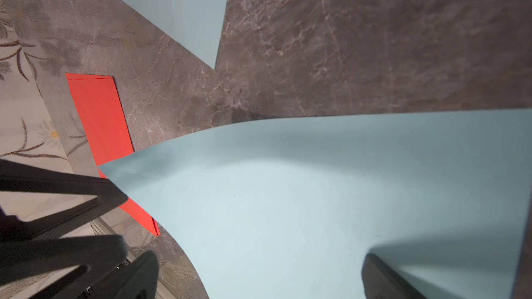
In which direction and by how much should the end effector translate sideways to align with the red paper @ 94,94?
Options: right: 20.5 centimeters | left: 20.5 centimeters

left: 20.5 centimeters

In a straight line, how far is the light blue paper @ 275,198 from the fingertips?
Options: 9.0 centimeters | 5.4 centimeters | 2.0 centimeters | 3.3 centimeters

3.3 centimeters

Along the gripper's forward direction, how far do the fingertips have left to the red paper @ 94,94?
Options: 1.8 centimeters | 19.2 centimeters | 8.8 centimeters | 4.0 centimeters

19.2 centimeters

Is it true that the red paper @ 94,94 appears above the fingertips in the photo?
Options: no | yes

yes

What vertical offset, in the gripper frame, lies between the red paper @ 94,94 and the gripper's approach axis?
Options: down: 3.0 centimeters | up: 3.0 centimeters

up: 3.0 centimeters

